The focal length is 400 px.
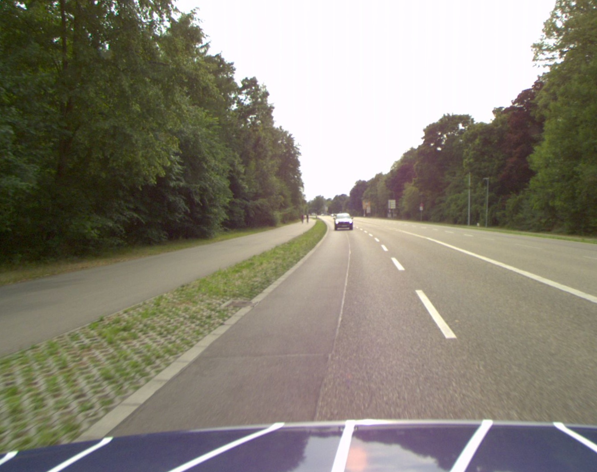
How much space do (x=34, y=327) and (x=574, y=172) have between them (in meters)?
29.4

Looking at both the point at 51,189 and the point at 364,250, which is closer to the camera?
the point at 51,189

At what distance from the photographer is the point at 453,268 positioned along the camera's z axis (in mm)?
10687

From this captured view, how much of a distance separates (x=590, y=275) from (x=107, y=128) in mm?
14217

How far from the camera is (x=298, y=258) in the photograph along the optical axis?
15476 mm

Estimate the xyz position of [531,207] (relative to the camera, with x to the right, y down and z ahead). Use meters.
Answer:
(20.20, -2.42, 32.25)

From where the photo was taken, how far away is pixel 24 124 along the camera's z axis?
12075 mm

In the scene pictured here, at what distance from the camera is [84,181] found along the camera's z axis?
1695 centimetres

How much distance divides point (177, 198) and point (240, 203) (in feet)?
52.1

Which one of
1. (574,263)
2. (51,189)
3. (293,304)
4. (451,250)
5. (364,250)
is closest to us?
(293,304)

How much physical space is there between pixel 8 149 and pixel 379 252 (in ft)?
38.3

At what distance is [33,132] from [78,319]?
761 cm

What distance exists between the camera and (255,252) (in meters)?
18.3

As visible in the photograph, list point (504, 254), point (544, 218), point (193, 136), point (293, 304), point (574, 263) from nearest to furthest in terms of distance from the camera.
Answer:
point (293, 304), point (574, 263), point (504, 254), point (193, 136), point (544, 218)

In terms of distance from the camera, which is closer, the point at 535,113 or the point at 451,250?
the point at 451,250

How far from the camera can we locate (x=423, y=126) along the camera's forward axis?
68145 millimetres

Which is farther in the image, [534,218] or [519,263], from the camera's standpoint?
[534,218]

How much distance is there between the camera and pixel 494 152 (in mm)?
42563

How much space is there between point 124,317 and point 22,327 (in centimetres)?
134

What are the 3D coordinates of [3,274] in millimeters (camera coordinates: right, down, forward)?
(-7700, 977, 12078)

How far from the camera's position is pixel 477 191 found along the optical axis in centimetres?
5054

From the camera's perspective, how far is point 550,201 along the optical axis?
29.1 m

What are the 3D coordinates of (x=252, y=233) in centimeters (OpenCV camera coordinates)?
(-331, -25, 3341)
